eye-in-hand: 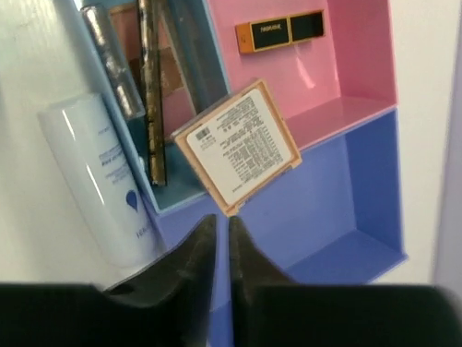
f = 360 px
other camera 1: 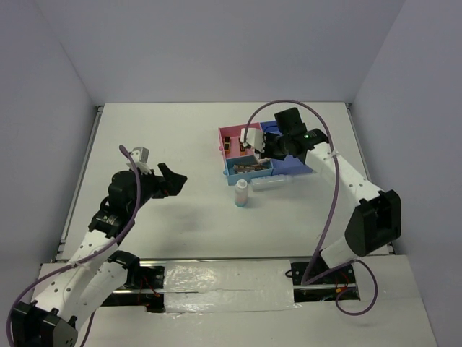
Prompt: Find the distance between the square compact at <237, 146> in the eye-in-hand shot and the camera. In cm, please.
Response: 23.8

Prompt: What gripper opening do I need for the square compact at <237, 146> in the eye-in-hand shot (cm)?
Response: 7.0

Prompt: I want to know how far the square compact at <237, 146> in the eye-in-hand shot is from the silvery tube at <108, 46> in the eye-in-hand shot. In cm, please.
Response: 9.7

